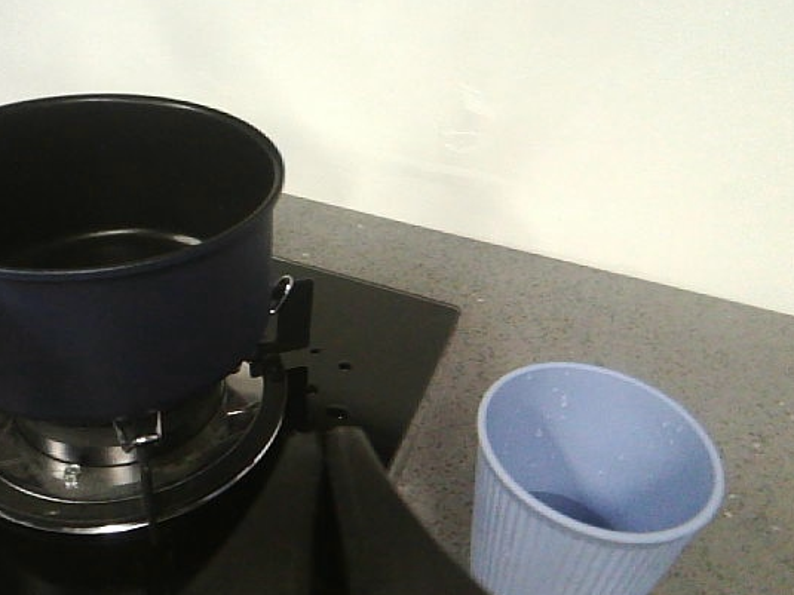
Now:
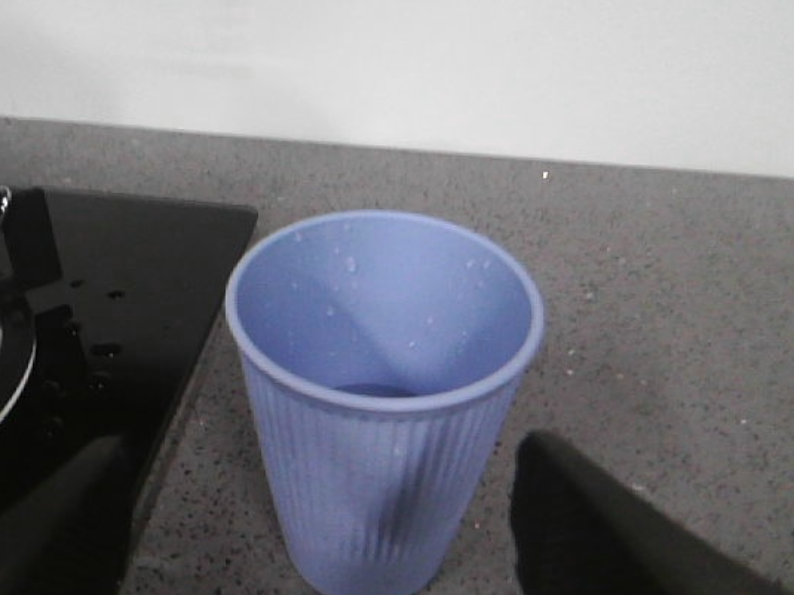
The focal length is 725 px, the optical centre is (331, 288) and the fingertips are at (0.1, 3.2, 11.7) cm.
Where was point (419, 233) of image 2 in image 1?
[625, 390]
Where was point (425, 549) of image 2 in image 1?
out of view
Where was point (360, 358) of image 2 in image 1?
[554, 473]
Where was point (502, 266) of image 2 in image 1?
[692, 433]
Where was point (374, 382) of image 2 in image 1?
[563, 494]
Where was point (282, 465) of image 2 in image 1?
[495, 551]
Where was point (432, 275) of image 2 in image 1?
[630, 424]
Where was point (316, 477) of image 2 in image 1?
[523, 568]
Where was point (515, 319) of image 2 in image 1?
[699, 479]
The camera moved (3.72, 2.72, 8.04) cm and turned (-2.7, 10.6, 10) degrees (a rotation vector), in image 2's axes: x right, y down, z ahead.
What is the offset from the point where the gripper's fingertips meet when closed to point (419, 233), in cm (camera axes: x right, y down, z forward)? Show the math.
Same point in image 1: (625, 390)
Lens distortion: small
Without the rotation = (625, 390) rotated by (2.7, -10.6, -10) degrees = (487, 313)
Shift in y = 313 - 233 = 80 px
Pixels from centre = 313 - 288 = 25 px
Depth = (focal length * move down - pixels from centre * move ahead) / shift = (725 * 2.72 - 25 * 8.04) / 80 = (1972 - 201) / 80 = 1771 / 80 = 22.1 cm
Right of the camera = (x - centre x) * depth / focal length = (419 - 331) * 22.1 / 725 = 2.7 cm
Down from the camera = (y - centre y) * depth / focal length = (233 - 288) * 22.1 / 725 = -1.7 cm
From the fingertips = (right, down, depth) - fingertips = (2.7, -1.7, 22.1) - (0.1, 3.2, 11.7) = (2.6, -4.9, 10.4) cm
Between the fingers? no
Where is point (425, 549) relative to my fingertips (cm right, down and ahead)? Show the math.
Same point in image 1: out of view, so can't triangulate
Depth by eye: about 21.6 cm
Right of the camera = (x - centre x) * depth / focal length = (425 - 331) * 21.6 / 725 = 2.8 cm
Down from the camera = (y - centre y) * depth / focal length = (549 - 288) * 21.6 / 725 = 7.8 cm
From the fingertips = (right, down, depth) - fingertips = (2.8, 7.8, 21.6) - (0.1, 3.2, 11.7) = (2.7, 4.6, 9.9) cm
Between the fingers? no
